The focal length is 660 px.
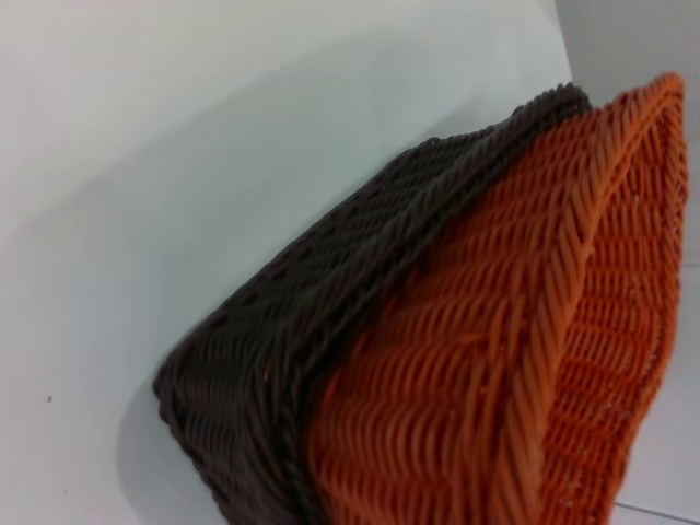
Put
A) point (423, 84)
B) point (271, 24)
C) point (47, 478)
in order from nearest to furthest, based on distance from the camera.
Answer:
point (47, 478) < point (271, 24) < point (423, 84)

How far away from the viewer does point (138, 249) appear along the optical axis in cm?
27.7

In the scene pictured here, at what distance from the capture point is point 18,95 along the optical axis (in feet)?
0.79

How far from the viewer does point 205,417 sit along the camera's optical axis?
25.0cm

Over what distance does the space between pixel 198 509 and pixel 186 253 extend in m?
0.12

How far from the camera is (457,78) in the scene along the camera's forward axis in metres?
0.46

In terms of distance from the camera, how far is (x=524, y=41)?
527 millimetres

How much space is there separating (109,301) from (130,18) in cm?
11.5

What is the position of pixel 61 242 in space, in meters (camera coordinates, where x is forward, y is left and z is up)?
(0.253, 0.112, 0.008)

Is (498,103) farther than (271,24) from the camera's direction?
Yes

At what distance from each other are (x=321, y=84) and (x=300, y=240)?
86 millimetres

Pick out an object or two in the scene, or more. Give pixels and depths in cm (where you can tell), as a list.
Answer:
- brown basket (295,328): 21.6 cm
- orange basket (525,361)

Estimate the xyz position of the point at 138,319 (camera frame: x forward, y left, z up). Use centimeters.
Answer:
(27.7, 9.1, -2.3)

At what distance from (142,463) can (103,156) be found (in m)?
0.13

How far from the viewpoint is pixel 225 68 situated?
0.31 meters

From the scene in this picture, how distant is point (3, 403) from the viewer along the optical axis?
238mm

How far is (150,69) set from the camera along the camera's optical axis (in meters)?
0.28

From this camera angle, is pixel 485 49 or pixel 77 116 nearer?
pixel 77 116
